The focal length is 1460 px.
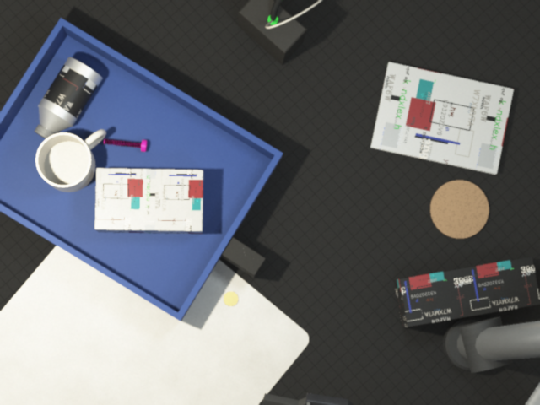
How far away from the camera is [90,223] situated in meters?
2.29

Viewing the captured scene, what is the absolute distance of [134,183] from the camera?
222.6 cm

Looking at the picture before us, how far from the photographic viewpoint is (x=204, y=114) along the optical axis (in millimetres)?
2255

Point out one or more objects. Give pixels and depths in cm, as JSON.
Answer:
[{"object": "coin", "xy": [230, 299], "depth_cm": 228.4}]

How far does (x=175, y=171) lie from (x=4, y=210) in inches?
10.46

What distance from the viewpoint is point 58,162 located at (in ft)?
7.51

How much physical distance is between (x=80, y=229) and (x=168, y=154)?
0.18m

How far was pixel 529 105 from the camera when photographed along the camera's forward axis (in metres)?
2.33

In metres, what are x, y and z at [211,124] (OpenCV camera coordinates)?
(-0.093, -0.123, 2.305)

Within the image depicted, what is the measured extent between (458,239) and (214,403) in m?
0.46

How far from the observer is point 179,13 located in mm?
2323

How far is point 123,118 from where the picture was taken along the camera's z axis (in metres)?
2.30

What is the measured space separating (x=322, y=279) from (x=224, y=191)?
207 millimetres

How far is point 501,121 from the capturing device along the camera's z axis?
2.31m

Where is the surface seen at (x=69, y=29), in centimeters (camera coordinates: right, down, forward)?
(-30.7, -26.5, 223.8)
